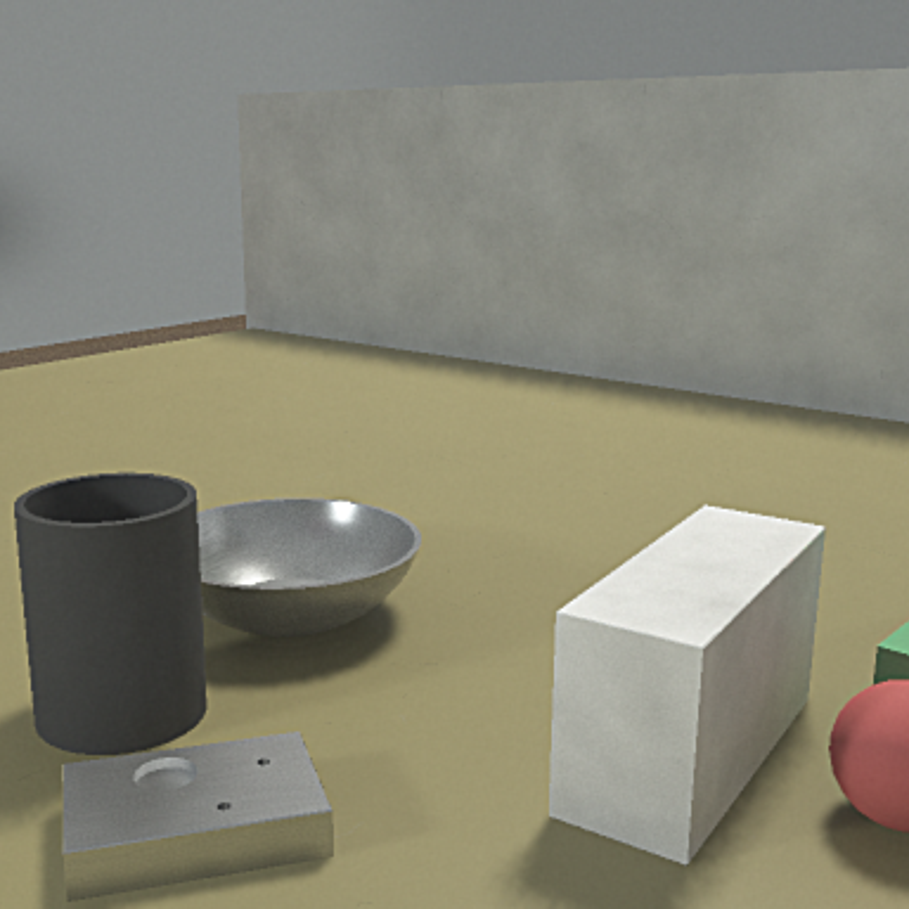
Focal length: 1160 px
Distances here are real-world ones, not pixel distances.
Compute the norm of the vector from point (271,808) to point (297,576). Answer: 23.0 centimeters.
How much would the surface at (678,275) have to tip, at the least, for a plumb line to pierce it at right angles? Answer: 90 degrees.
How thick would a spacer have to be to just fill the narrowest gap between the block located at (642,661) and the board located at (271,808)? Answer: 7.4 centimeters.
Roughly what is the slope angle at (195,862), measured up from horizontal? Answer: 90 degrees.
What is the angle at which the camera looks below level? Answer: 15 degrees.
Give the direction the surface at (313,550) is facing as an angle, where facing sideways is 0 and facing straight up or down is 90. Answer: 44 degrees.
